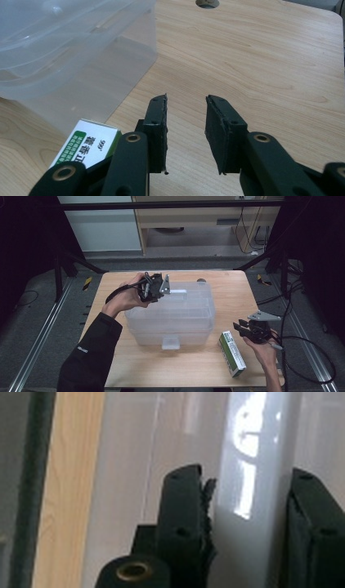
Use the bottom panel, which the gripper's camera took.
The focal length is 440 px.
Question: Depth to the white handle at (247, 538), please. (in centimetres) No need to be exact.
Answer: 9

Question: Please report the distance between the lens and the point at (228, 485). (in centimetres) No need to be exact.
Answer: 9

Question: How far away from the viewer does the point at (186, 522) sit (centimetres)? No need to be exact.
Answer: 9

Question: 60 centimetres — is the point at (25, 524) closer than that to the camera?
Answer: no

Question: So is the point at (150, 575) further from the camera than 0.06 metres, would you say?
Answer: yes

